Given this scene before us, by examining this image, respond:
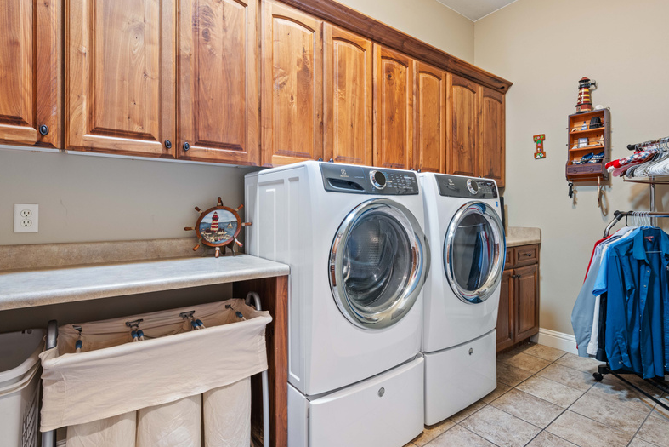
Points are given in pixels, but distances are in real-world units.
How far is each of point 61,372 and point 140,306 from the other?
68cm

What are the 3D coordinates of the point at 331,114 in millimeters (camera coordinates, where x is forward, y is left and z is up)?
(2017, 13, 619)

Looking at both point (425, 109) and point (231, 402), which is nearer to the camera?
point (231, 402)

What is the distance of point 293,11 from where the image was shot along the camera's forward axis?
1.86m

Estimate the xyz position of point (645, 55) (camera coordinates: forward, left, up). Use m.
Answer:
(2.36, -2.15, 1.16)

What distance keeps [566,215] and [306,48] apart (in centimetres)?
233

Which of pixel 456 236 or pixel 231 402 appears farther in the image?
pixel 456 236

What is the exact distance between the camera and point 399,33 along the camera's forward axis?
2.28 metres

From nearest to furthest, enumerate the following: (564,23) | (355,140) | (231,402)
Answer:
(231,402), (355,140), (564,23)

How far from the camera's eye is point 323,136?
1981mm

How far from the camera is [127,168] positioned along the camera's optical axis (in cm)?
175

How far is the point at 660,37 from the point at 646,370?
2.15 metres

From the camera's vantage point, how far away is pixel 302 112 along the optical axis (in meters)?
1.90

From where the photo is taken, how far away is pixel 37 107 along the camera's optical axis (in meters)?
1.29

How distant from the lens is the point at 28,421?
1.24 meters

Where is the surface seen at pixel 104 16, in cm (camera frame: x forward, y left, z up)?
(139, 87, 79)

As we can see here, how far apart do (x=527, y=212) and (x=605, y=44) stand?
135 cm

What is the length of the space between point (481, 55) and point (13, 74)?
3480mm

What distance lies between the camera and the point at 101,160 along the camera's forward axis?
168 centimetres

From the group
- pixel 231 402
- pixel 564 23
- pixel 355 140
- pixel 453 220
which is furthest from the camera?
pixel 564 23

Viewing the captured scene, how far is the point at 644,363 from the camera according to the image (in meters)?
1.96

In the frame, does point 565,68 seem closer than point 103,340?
No

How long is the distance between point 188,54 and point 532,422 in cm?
245
